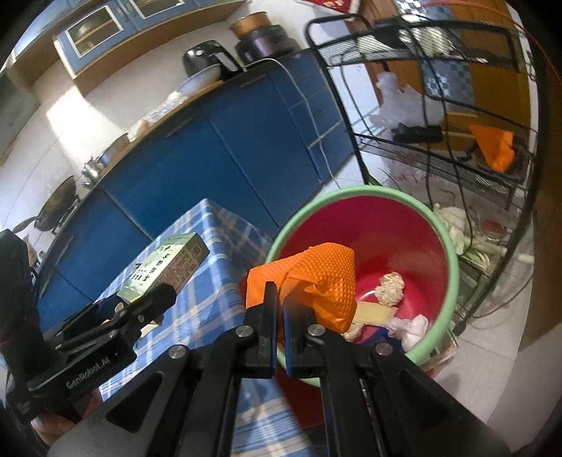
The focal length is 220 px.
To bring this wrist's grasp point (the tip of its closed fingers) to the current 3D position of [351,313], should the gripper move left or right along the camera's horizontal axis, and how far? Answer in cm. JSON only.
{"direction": "right", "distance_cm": 4.2}

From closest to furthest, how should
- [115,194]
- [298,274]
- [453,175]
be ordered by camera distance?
[298,274], [453,175], [115,194]

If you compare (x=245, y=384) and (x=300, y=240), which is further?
(x=300, y=240)

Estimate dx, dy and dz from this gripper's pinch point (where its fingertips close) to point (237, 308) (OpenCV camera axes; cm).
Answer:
(-4.6, 4.7, 9.7)

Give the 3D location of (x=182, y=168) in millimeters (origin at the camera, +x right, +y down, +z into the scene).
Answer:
(-359, -239, 727)

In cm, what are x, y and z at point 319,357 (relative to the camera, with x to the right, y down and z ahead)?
(1.5, 4.5, 6.8)

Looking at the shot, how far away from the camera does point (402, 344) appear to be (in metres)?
0.30

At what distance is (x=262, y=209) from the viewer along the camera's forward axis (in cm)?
101.4

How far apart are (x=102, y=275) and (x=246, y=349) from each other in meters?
0.86

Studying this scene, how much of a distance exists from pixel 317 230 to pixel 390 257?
0.510 feet

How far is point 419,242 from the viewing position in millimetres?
249

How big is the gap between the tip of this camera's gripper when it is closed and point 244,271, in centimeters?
35.1

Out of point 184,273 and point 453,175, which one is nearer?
point 184,273

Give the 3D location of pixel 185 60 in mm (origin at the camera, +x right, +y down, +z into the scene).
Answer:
(-478, -887, 767)

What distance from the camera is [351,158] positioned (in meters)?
1.32

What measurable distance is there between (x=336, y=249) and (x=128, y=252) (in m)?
0.81

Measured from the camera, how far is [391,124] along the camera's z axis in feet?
1.21

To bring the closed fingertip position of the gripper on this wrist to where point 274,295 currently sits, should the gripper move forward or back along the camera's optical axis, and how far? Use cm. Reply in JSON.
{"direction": "back", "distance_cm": 2.2}

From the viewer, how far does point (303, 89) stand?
95.5 cm

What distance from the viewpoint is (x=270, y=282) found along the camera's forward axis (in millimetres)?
120

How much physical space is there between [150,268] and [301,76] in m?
1.17

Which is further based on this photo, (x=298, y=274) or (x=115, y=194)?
(x=115, y=194)

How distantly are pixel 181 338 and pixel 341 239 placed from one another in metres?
0.28

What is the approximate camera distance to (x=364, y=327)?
379 mm

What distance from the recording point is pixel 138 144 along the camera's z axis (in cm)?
59.3

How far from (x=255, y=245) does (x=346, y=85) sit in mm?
1047

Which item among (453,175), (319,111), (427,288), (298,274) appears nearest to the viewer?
(298,274)
